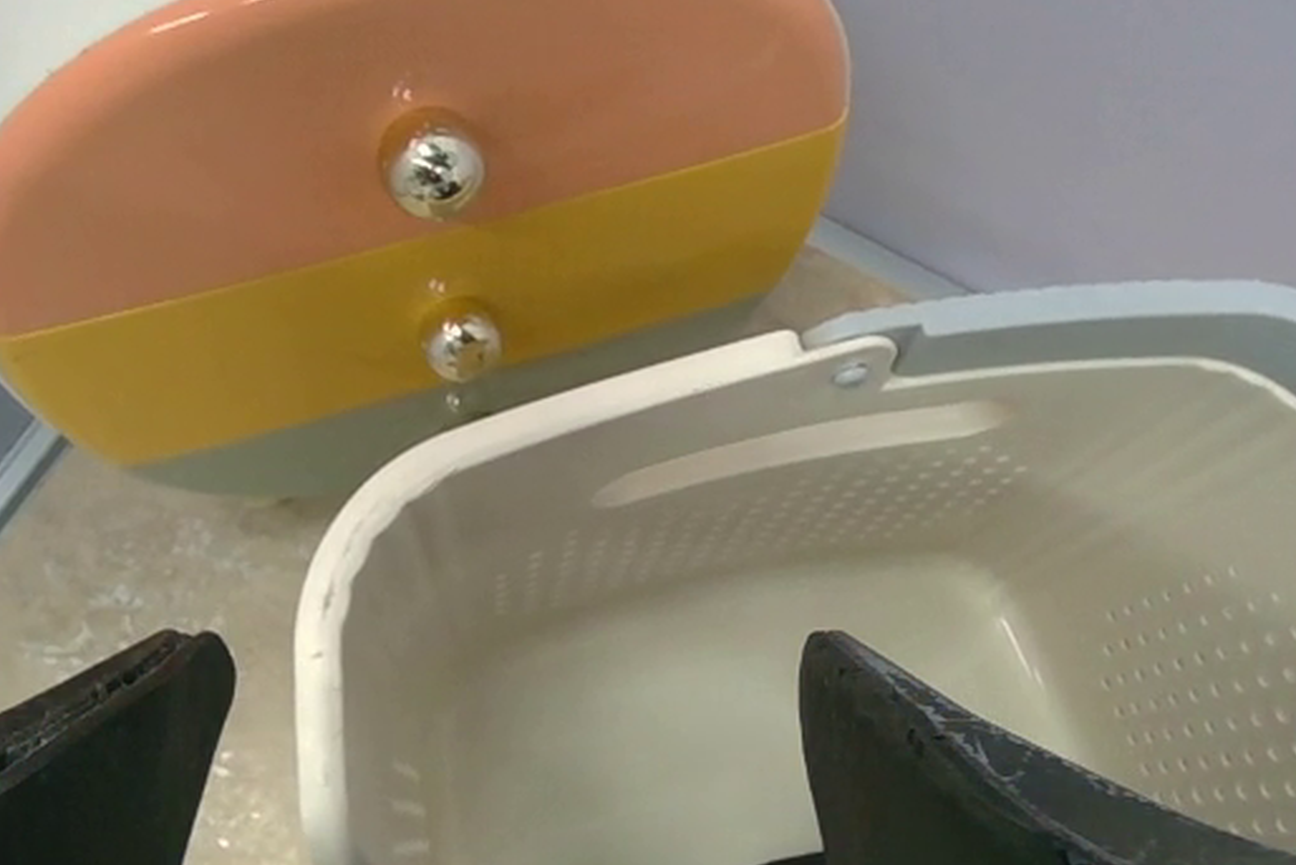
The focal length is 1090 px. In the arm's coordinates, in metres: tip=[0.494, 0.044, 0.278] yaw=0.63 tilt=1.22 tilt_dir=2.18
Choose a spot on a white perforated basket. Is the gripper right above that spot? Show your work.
White perforated basket: pixel (1085, 520)
Where the gripper would land: (493, 812)
Error right in the image ~ 0.188 m
Error up in the image ~ 0.085 m
Image right, in the arm's axes = (cos(yaw), sin(yaw)) = (cos(0.63), sin(0.63)) = (0.808, 0.589)
Image up, in the arm's axes = (-sin(yaw), cos(yaw)) = (-0.589, 0.808)
Move = error right * image right + error up * image up = 0.188 * (0.808, 0.589) + 0.085 * (-0.589, 0.808) = (0.102, 0.179) m
Target = tip + move = (0.494, 0.044) + (0.102, 0.179) = (0.596, 0.223) m
Length of the move = sqrt(0.102**2 + 0.179**2) = 0.206 m
Lined up (within 0.02 m)? 0.206 >= 0.02, so no
